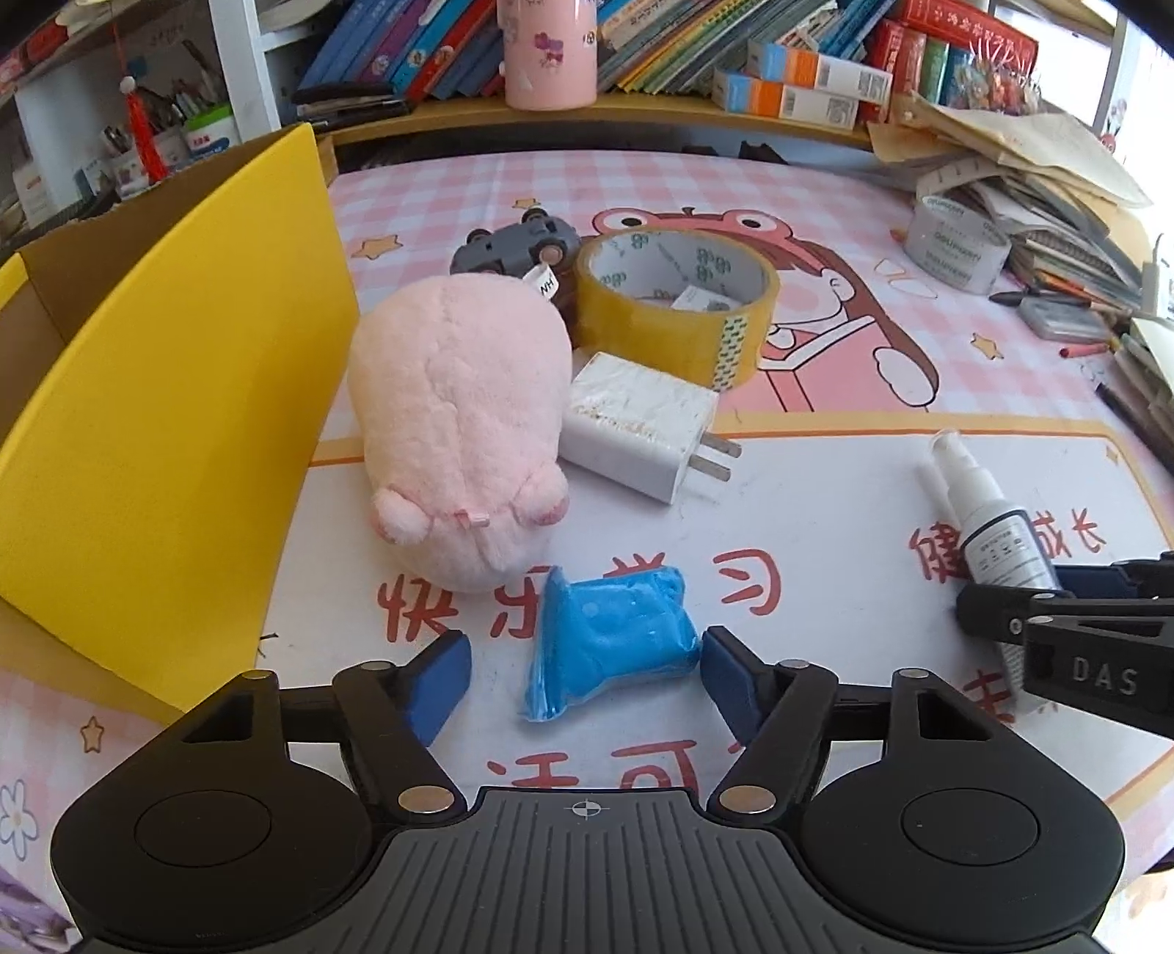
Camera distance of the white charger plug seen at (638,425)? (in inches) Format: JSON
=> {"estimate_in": 7.2}
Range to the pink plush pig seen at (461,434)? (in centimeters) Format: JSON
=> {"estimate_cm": 13.5}
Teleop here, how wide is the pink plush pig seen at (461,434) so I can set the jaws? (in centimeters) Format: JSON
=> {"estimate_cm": 5.7}
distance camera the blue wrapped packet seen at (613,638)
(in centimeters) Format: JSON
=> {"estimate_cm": 14.4}
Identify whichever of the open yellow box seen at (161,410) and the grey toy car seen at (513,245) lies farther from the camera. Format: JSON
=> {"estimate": "grey toy car"}
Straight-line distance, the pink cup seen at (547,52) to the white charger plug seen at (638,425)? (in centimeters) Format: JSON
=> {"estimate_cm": 39.6}
